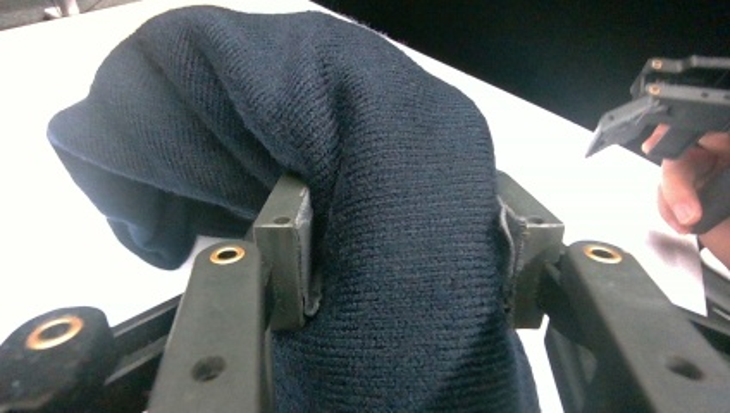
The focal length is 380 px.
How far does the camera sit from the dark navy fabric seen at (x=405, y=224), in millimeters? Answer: 86 mm.
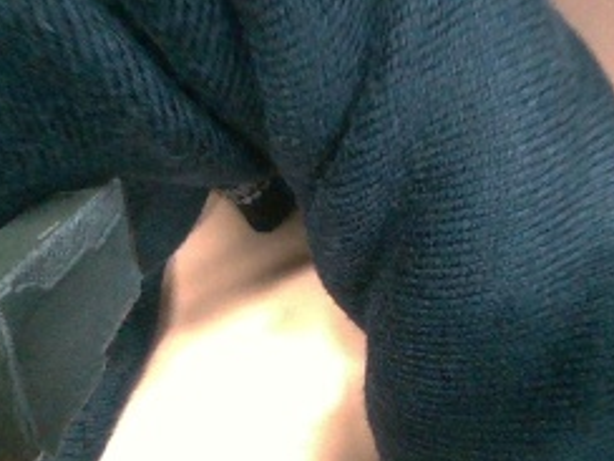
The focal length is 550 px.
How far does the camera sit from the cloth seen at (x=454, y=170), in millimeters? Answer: 84 mm.
